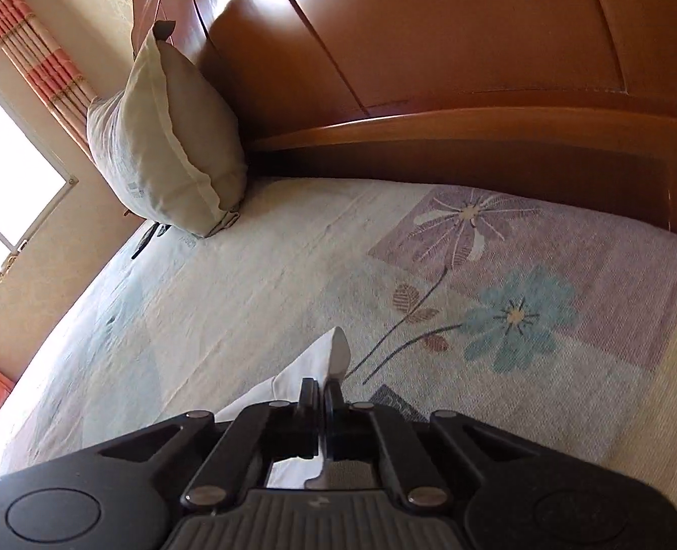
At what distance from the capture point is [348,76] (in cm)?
31.4

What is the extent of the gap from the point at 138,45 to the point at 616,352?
146.3 centimetres

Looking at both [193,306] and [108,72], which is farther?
[108,72]

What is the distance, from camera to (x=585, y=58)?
0.139 metres

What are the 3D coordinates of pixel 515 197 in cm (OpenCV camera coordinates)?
(12.4, -5.6, 24.0)

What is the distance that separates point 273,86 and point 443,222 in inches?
12.15

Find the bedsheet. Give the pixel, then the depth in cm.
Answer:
[482,277], 20.5 cm

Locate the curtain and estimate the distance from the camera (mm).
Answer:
(39, 60), 1468 mm

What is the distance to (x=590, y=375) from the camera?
0.130 meters

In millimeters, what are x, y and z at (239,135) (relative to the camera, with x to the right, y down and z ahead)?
(-173, -250, 616)

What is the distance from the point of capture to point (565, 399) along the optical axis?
131mm

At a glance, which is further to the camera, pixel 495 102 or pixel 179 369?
pixel 179 369

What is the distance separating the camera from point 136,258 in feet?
2.959

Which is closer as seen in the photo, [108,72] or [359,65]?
[359,65]

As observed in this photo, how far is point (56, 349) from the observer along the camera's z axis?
0.870 meters

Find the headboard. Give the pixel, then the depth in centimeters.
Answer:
(432,55), 22.5 centimeters

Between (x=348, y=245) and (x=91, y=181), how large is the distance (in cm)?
239.3

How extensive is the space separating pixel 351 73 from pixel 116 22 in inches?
64.84

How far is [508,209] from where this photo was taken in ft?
0.768

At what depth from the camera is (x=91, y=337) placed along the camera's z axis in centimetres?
65.5
